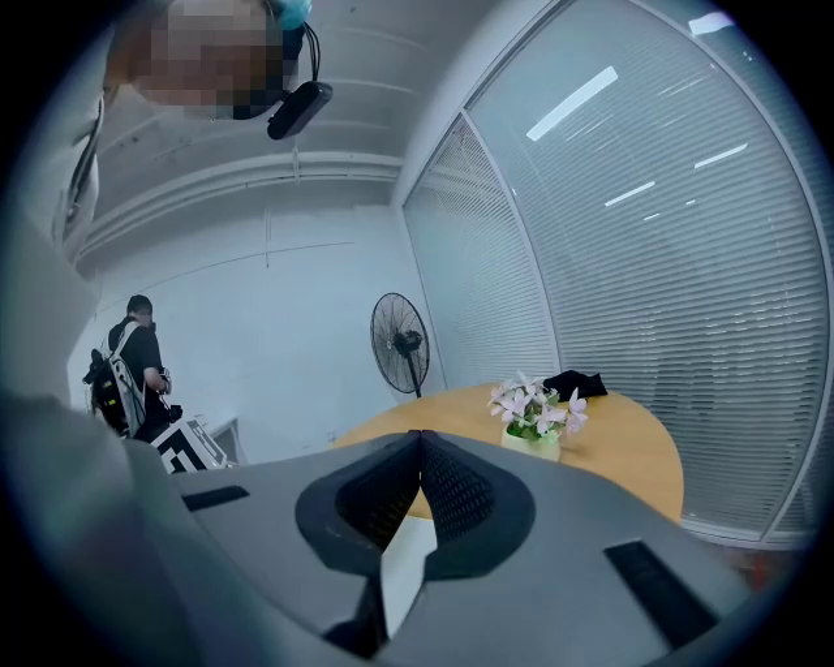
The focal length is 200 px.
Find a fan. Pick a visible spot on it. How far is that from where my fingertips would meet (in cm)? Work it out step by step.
Where the fingertips would meet: pixel (407, 425), depth: about 10.7 cm
Fan: pixel (398, 332), depth: about 155.4 cm
Forward = object depth - fingertip depth = 155.4 - 10.7 = 144.7 cm
Right of the fingertips: about -16.1 cm
Down from the fingertips: about -5.5 cm
Straight-line distance = sqrt(forward^2 + right^2 + down^2) = sqrt(144.7^2 + (-16.1)^2 + (-5.5)^2) = 145.7 cm
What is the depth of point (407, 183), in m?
1.632
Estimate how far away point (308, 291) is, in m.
1.646
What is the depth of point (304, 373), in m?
1.570
